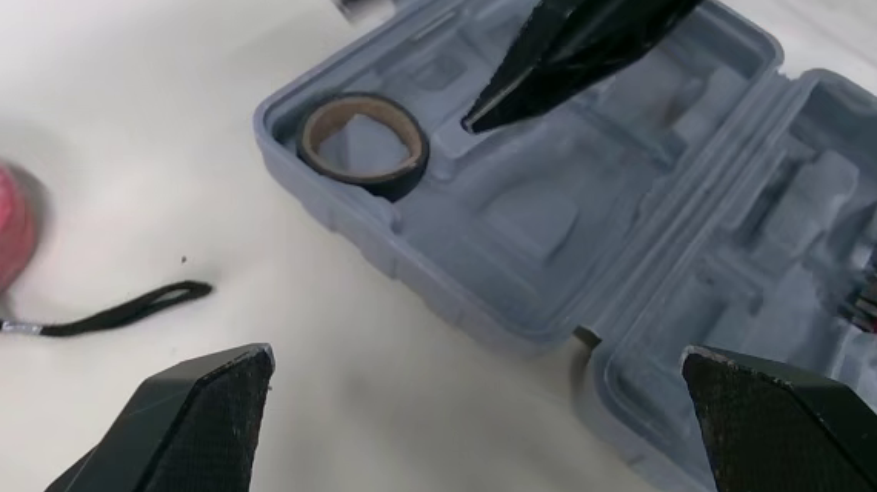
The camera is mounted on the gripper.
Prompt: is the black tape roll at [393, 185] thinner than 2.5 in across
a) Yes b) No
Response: a

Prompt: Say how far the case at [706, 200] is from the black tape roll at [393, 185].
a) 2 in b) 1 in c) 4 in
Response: c

